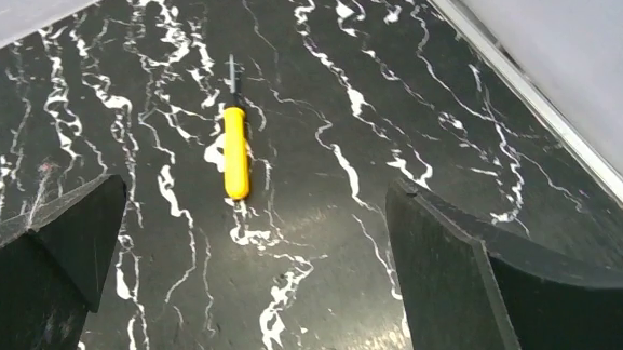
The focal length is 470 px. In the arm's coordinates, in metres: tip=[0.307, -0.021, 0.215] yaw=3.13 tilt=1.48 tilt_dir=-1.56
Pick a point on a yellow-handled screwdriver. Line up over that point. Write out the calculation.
Yellow-handled screwdriver: pixel (234, 151)
Where the gripper would land: (343, 325)
Gap right in the image ~ -0.074 m
Gap up in the image ~ 0.137 m
Image right, in the arm's axes = (cos(yaw), sin(yaw)) = (cos(3.13), sin(3.13)) = (-1.000, 0.012)
Image up, in the arm's axes = (-sin(yaw), cos(yaw)) = (-0.012, -1.000)
Move = gap right * image right + gap up * image up = -0.074 * (-1.000, 0.012) + 0.137 * (-0.012, -1.000) = (0.072, -0.138) m
Goal = tip + move = (0.307, -0.021) + (0.072, -0.138) = (0.379, -0.159) m
Distance to move = sqrt(0.072**2 + (-0.138)**2) = 0.156 m
Lined up before the move (within 0.02 m)? 0.156 >= 0.02, so no
